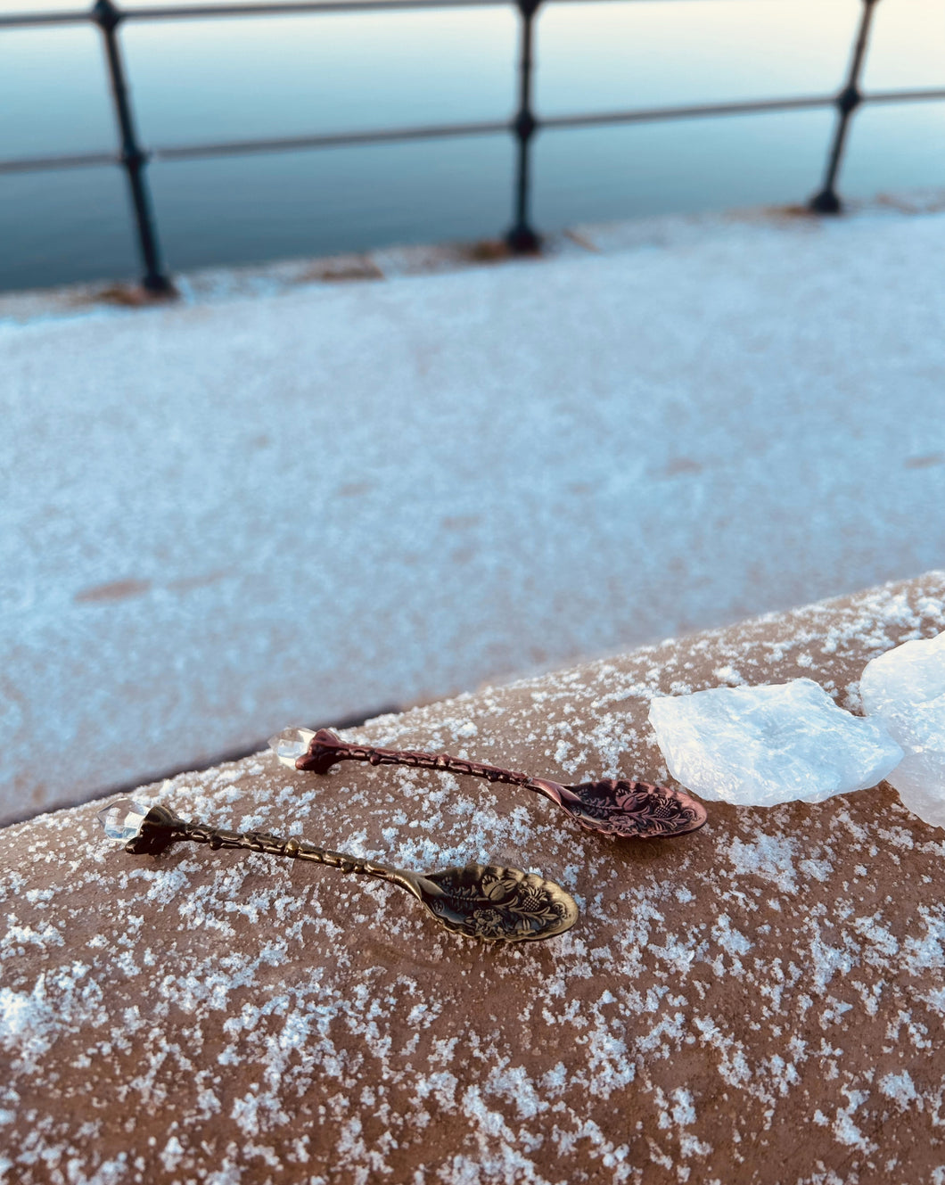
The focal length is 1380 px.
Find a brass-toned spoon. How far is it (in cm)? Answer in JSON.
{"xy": [436, 892], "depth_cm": 30.6}
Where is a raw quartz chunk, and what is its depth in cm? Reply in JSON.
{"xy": [768, 743], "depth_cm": 33.6}
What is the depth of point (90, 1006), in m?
0.289
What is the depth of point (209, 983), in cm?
29.3
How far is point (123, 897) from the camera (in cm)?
31.1
